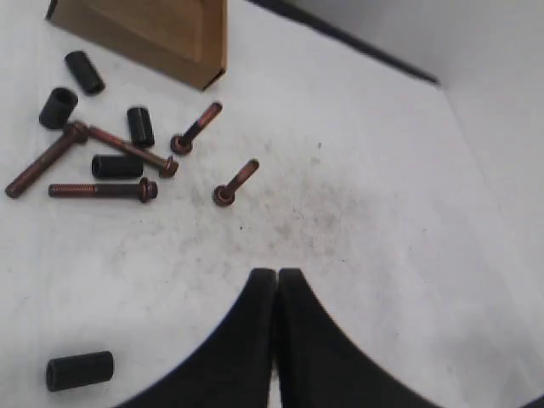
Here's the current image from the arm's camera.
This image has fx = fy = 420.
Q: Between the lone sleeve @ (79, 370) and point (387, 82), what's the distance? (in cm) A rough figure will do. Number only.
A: 66
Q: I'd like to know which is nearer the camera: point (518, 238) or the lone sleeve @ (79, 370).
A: lone sleeve @ (79, 370)
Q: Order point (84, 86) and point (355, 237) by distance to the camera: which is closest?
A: point (84, 86)
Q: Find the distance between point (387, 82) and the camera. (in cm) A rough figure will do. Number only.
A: 75
